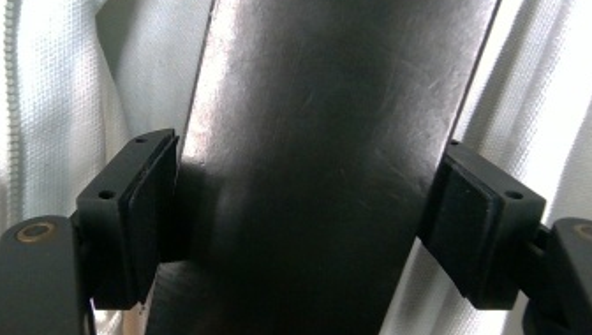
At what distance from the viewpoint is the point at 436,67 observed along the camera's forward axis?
2.80 inches

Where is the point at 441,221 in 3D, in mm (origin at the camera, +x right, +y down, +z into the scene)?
(32, 12, 87)

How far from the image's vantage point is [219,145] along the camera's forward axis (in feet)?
0.249

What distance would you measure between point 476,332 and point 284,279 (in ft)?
0.208

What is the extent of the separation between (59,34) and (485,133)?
11.5 centimetres

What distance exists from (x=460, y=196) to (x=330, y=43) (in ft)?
0.133

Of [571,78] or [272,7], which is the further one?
[571,78]

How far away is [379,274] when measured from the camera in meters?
0.080

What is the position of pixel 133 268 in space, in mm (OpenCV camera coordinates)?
(-30, 19, 69)

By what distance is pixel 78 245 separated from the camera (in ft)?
0.199

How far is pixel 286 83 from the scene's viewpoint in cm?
7.2

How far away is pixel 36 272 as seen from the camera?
53 millimetres

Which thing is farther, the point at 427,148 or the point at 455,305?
the point at 455,305

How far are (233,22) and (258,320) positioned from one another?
0.203 ft

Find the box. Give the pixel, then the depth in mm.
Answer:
[316,122], 74 mm

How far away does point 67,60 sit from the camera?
8.4 centimetres

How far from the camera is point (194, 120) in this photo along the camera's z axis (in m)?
0.075
